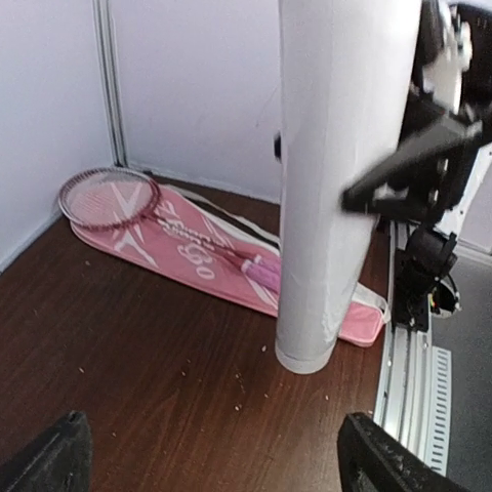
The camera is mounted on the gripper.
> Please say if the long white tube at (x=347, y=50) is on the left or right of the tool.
Right, that's it.
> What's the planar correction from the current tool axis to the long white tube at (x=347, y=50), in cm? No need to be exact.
Move 5 centimetres right and 12 centimetres up.
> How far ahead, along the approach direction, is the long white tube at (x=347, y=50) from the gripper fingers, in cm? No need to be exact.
Approx. 8 centimetres.
